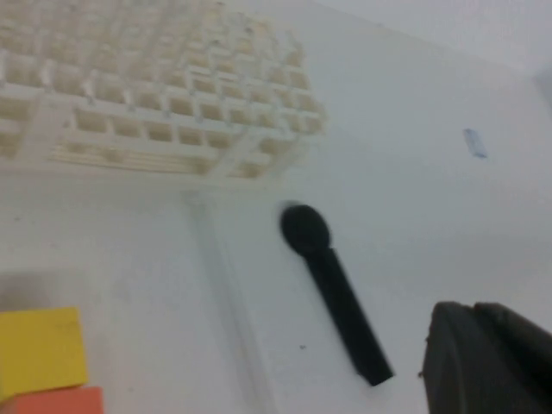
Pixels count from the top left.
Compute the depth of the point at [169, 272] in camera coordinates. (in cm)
about 28.7 cm

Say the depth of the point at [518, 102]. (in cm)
about 58.5 cm

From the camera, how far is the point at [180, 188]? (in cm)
about 31.5 cm

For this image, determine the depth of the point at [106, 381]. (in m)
about 0.248 m

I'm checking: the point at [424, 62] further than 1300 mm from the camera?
no

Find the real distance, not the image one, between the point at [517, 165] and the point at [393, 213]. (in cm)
about 19.6 cm

